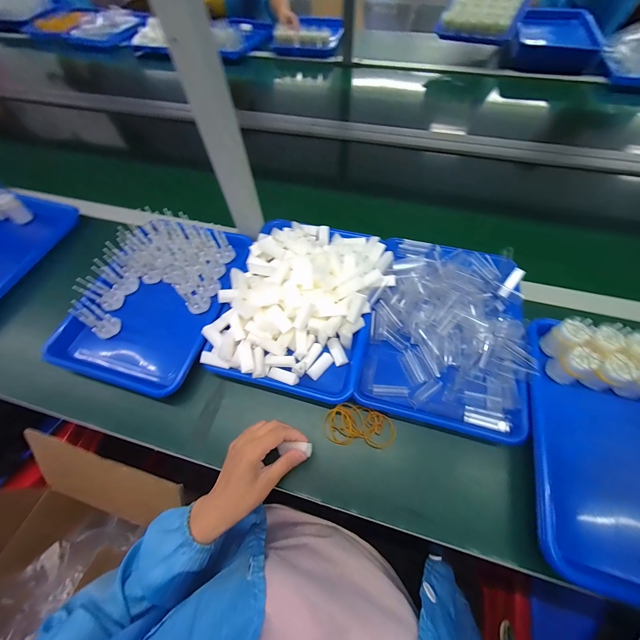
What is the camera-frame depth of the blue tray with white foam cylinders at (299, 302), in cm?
47.3
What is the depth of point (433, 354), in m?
0.42
